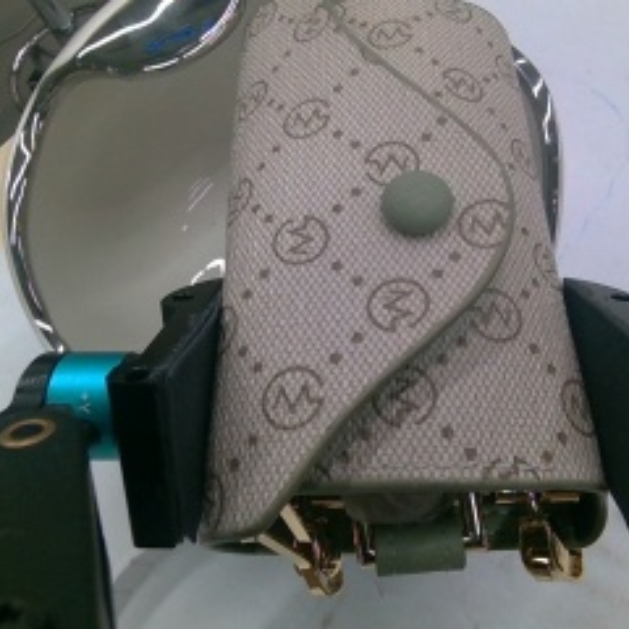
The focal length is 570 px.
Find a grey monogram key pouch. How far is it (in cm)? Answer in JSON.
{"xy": [397, 386], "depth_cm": 6.8}
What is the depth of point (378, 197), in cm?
7.6
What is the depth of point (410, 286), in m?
0.070
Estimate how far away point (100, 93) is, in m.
0.128
